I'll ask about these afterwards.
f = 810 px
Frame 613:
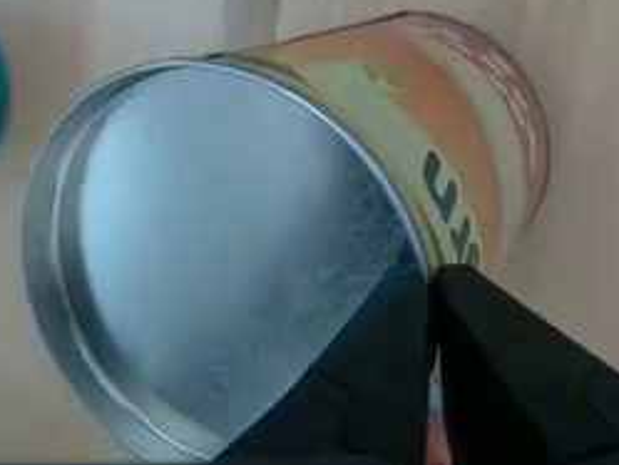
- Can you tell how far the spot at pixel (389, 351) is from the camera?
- ~3.1 inches
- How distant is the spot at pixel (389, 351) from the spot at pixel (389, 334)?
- ~0.2 inches
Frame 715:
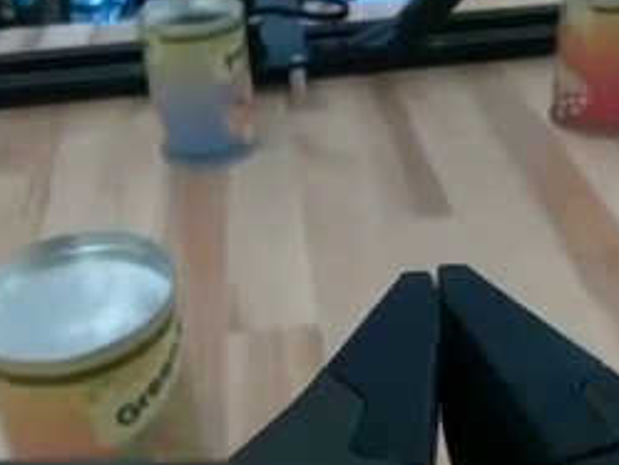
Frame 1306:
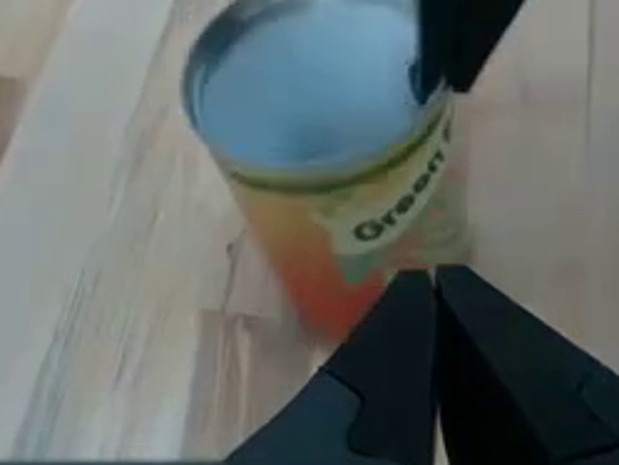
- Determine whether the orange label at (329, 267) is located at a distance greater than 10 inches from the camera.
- nope
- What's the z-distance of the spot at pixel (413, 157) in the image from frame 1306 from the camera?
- ~7.4 inches
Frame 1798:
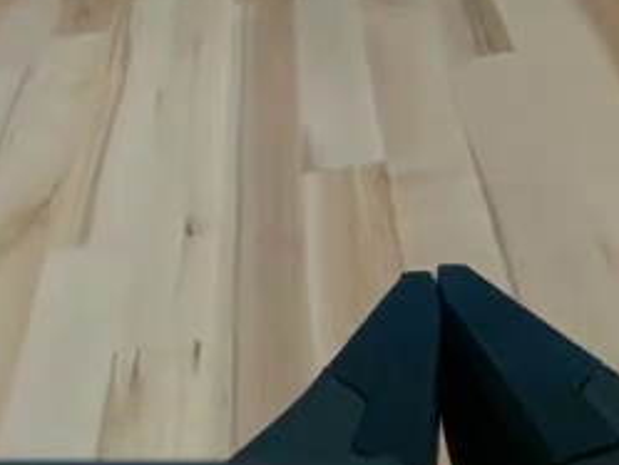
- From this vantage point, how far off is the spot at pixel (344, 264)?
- ~14.7 inches
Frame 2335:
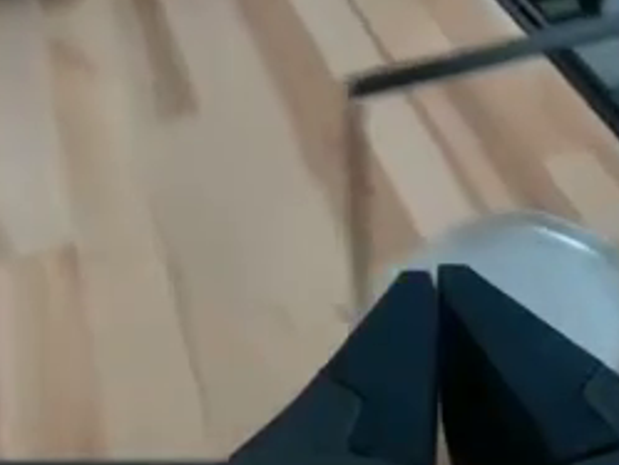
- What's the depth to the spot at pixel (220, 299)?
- ~16.4 inches
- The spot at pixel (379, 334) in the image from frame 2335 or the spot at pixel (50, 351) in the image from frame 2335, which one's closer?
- the spot at pixel (379, 334) in the image from frame 2335
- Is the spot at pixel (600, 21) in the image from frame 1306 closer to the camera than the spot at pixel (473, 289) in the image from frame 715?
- nope
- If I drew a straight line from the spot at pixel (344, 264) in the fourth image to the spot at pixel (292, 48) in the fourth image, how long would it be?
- ~7.5 inches
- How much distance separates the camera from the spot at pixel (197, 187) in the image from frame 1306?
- ~11.8 inches
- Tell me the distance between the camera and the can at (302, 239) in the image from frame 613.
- ~4.9 inches
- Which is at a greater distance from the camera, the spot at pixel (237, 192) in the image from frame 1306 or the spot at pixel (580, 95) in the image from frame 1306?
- the spot at pixel (580, 95) in the image from frame 1306
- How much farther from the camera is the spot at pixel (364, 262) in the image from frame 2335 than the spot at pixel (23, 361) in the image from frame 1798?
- 2.3 inches
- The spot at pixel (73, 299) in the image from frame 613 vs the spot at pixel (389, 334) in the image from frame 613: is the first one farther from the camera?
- yep
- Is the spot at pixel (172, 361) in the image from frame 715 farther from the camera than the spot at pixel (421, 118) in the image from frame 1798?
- nope
